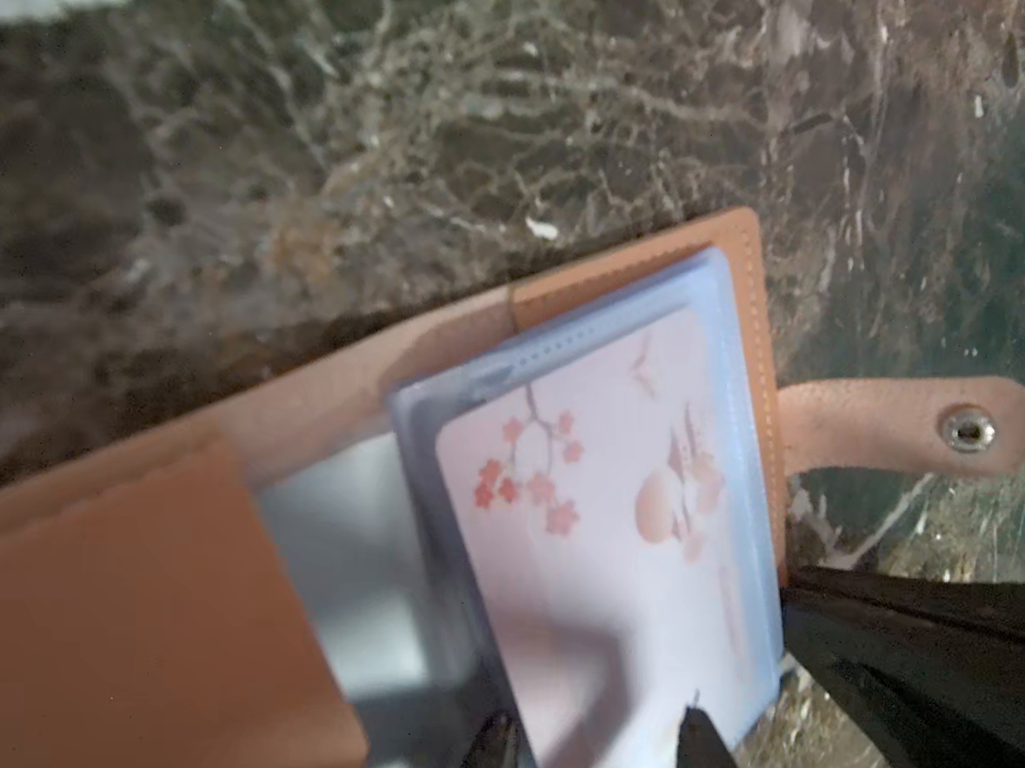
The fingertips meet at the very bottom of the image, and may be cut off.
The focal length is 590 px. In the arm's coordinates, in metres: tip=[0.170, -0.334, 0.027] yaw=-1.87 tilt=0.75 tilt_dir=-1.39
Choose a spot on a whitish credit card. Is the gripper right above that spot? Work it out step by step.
Whitish credit card: pixel (615, 536)
Going straight down, the gripper lands at: (571, 733)
Gap right in the image ≈ 0.010 m
Gap up in the image ≈ 0.030 m
Image right, in the arm's axes = (cos(yaw), sin(yaw)) = (cos(-1.87), sin(-1.87)) = (-0.295, -0.956)
Image up, in the arm's axes = (-sin(yaw), cos(yaw)) = (0.956, -0.295)
Move = gap right · image right + gap up · image up = 0.010 · (-0.295, -0.956) + 0.030 · (0.956, -0.295) = (0.026, -0.018) m
New position = tip + move = (0.170, -0.334) + (0.026, -0.018) = (0.196, -0.352) m
Distance to move = √(0.026² + (-0.018)²) = 0.032 m
Lined up (within 0.02 m)? 0.032 ≥ 0.02, so no
